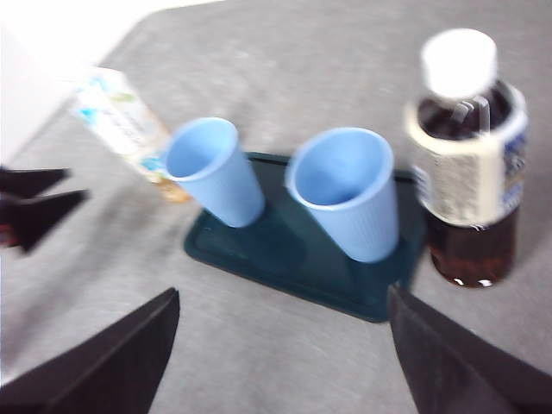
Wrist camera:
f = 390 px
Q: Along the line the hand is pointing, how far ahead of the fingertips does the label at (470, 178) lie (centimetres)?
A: 10.5 centimetres
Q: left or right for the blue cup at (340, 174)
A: right
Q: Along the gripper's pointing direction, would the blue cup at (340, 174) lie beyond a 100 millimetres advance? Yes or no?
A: yes
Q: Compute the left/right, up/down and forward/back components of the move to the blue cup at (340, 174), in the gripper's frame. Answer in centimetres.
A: right by 5.2 centimetres, down by 3.0 centimetres, forward by 23.9 centimetres
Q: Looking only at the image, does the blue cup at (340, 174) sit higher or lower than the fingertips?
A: higher
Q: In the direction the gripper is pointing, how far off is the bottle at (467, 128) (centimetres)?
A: 9.9 centimetres
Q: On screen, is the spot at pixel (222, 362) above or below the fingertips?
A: below
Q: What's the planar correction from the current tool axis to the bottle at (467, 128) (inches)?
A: right by 3.7 inches, up by 1.4 inches
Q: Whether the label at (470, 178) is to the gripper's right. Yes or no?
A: yes
